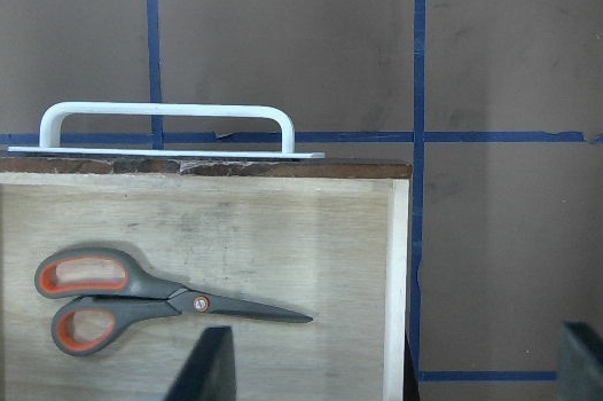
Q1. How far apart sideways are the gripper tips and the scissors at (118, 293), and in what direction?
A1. 0.179 m to the left

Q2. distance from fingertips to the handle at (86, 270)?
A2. ~0.304 m

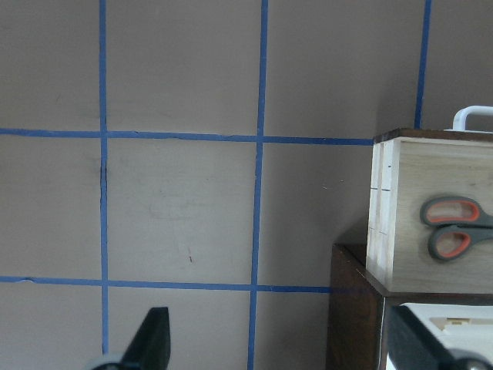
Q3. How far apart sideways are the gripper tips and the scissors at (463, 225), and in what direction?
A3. 0.249 m to the right

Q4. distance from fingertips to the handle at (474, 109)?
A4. ~0.368 m

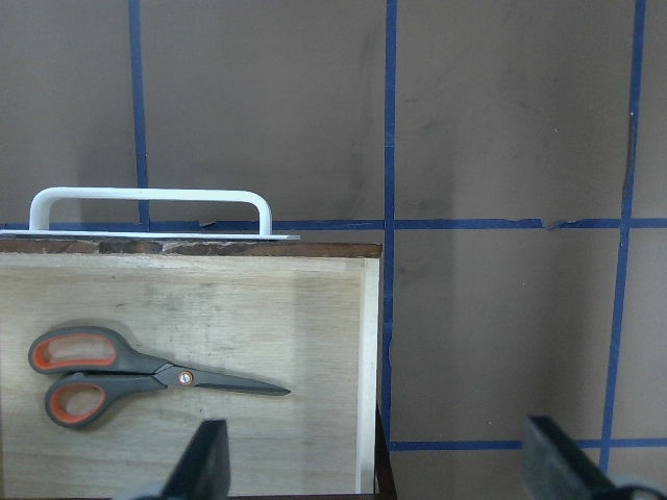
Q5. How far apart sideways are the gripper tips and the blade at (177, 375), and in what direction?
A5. 0.134 m to the left

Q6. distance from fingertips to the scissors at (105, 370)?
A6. ~0.280 m

